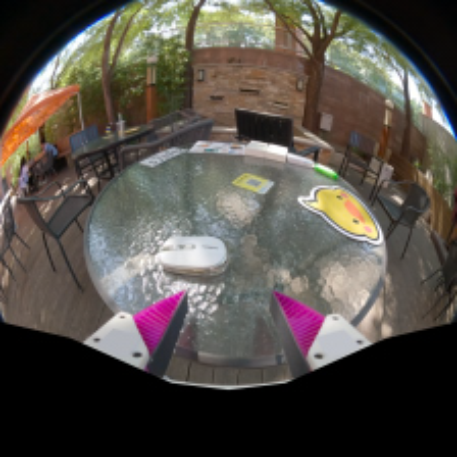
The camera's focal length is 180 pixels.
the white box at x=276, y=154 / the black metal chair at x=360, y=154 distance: 159.8 in
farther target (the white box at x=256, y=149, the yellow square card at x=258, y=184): The white box
